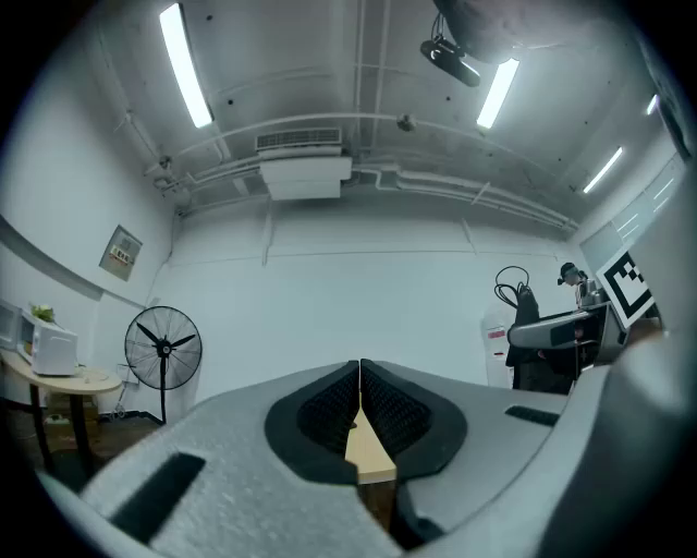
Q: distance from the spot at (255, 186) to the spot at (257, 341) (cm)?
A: 204.4
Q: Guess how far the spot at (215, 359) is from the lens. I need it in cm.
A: 122.5
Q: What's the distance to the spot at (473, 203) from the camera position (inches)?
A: 71.7
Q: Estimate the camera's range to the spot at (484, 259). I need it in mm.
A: 1867
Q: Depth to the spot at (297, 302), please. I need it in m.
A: 1.515
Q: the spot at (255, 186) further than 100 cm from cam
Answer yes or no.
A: Yes.
